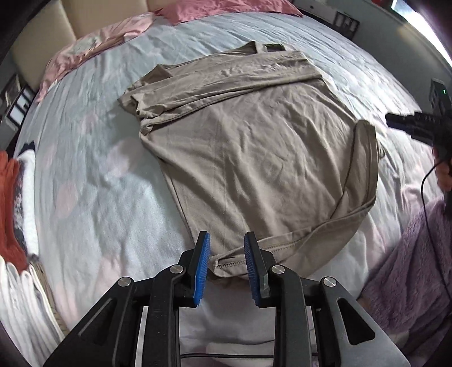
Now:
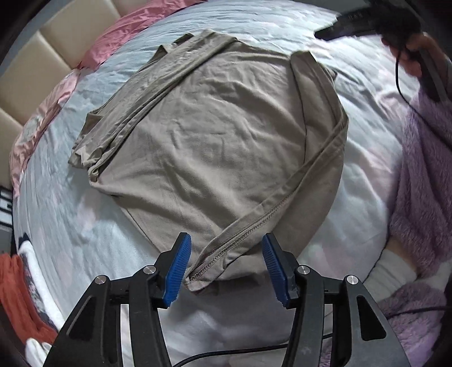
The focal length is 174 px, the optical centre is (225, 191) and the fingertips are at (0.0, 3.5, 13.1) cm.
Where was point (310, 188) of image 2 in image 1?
[328, 236]
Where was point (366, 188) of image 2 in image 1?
[362, 254]
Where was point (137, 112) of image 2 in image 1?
[213, 95]
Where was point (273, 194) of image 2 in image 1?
[303, 229]
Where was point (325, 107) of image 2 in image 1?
[365, 180]
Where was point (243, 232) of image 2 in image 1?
[273, 248]
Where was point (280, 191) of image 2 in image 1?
[309, 229]
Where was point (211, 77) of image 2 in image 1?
[290, 102]
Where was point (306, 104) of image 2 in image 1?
[353, 170]
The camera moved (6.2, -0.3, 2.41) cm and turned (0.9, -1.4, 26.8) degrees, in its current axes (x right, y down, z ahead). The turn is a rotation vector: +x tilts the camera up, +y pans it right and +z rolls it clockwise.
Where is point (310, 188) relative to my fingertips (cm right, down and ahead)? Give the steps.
In image 1: (328, 236)
Lens distortion: too large to triangulate
Estimated depth ≈ 15.5 cm
Right of the camera ≈ 8.2 cm
Down from the camera ≈ -0.3 cm
Offset = (right, down, depth) - fingertips = (8.2, -0.3, 15.5) - (0.0, 3.5, 13.1) = (8.2, -3.8, 2.4) cm
Between the fingers? no
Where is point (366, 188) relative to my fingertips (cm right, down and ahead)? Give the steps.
In image 1: (362, 254)
Lens distortion: too large to triangulate
Estimated depth ≈ 15.7 cm
Right of the camera ≈ 16.7 cm
Down from the camera ≈ -0.3 cm
Offset = (right, down, depth) - fingertips = (16.7, -0.3, 15.7) - (0.0, 3.5, 13.1) = (16.7, -3.8, 2.6) cm
Between the fingers? no
